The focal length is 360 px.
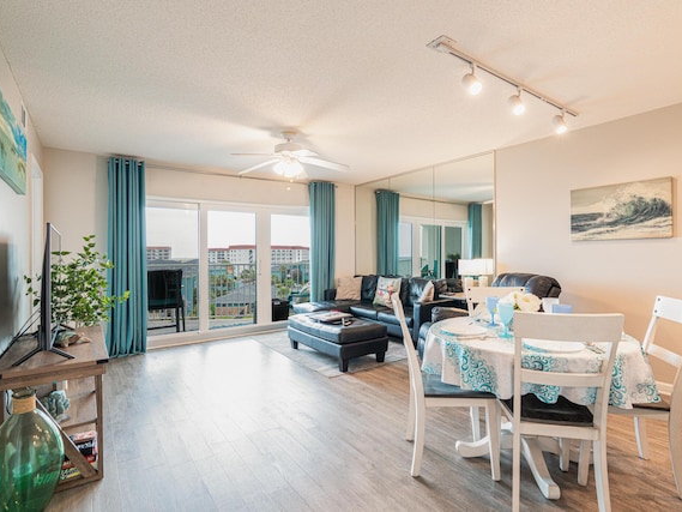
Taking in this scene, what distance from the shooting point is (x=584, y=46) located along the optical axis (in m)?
2.24

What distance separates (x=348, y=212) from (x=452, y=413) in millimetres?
4503

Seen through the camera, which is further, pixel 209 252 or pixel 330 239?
pixel 330 239

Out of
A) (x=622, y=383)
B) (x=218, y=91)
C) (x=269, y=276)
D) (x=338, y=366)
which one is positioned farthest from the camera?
(x=269, y=276)

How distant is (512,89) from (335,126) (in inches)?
64.0

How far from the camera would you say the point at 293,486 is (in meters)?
1.95

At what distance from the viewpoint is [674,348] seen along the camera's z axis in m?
3.20

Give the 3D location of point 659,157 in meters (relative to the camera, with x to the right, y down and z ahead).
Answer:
(2.88, -0.89, 3.26)

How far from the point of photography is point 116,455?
7.40 feet

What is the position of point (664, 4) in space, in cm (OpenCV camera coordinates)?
(168, -130, 187)

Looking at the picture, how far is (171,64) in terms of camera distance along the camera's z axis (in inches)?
94.9

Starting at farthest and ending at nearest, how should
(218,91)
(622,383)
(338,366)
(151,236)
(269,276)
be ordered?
(269,276)
(151,236)
(338,366)
(218,91)
(622,383)

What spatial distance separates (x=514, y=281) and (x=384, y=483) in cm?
275

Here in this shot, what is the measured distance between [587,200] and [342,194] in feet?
13.0

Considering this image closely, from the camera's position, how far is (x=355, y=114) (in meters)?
3.33

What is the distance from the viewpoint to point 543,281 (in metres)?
3.68

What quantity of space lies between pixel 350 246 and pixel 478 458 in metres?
4.85

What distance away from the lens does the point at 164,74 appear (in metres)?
2.56

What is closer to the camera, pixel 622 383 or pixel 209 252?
pixel 622 383

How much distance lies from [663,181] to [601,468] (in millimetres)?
2823

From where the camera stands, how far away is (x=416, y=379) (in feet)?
6.77

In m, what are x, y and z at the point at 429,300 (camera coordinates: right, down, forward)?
(1.23, 0.61, 5.00)
